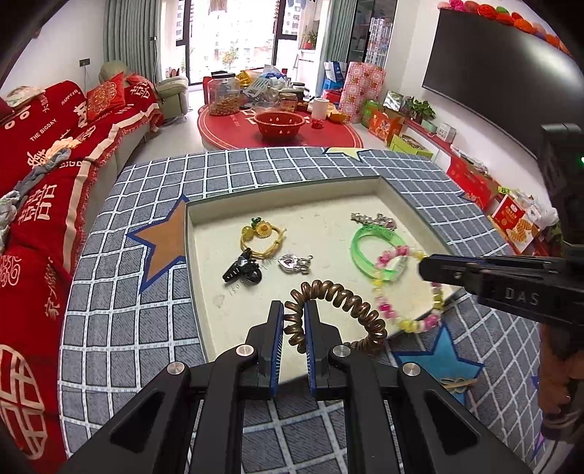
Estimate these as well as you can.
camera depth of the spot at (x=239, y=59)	298.8 centimetres
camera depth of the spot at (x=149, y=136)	165.9 centimetres
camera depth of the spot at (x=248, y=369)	7.0 centimetres
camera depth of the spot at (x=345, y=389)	6.3 centimetres
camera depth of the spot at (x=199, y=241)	24.4 centimetres
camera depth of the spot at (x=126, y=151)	109.3 centimetres
